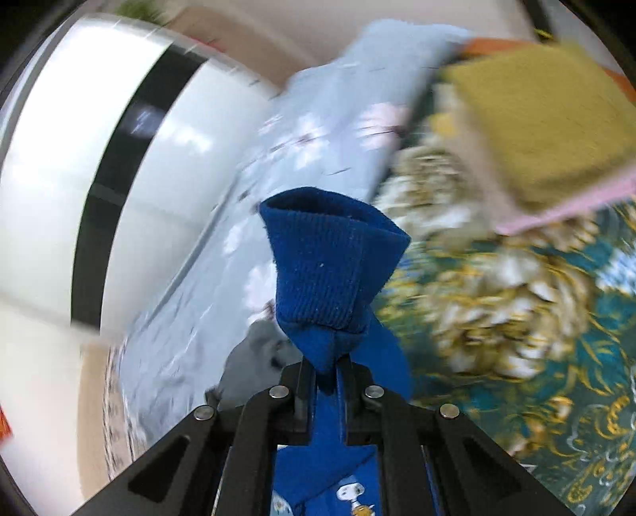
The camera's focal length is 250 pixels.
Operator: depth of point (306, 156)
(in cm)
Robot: Somewhere near 55.9 cm.
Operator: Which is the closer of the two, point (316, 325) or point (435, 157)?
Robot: It's point (316, 325).
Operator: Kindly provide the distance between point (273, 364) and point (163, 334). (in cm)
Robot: ~74.3 cm
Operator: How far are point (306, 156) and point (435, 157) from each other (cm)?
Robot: ~31.9 cm
